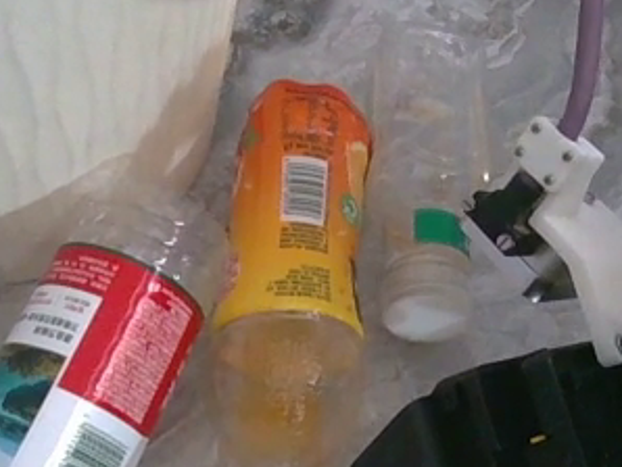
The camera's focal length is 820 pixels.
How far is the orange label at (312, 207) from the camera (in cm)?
35.4
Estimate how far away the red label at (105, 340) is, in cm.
29.2
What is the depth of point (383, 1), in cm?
51.0
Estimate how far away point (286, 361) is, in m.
0.32
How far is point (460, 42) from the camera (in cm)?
49.8
